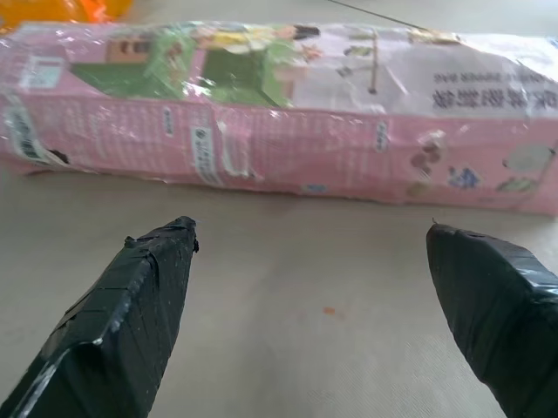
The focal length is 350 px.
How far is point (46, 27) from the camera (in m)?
0.161
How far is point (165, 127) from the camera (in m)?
0.143
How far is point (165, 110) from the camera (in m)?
0.139
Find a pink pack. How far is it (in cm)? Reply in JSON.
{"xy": [350, 111], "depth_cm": 13.1}
